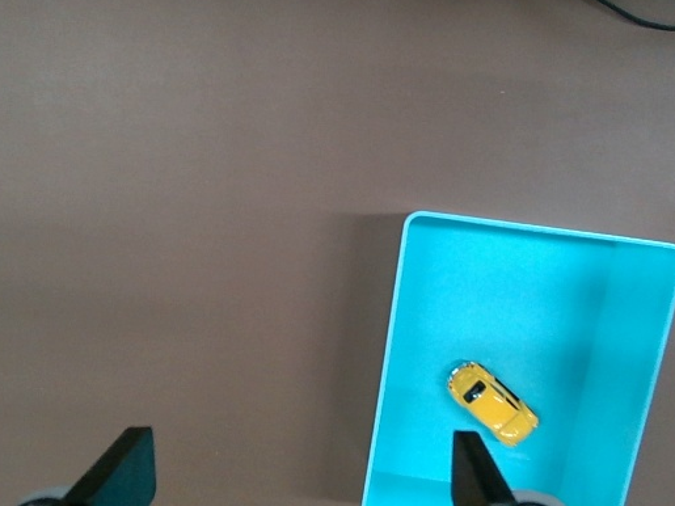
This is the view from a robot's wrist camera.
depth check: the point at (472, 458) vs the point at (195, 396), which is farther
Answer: The point at (195, 396).
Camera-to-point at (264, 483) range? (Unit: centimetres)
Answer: About 58.0 cm.
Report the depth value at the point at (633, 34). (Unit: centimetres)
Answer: About 49.4 cm.
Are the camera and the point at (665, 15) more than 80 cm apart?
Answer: No.
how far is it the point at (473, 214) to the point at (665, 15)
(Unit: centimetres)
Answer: About 26.5 cm.
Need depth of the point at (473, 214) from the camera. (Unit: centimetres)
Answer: About 52.6 cm.
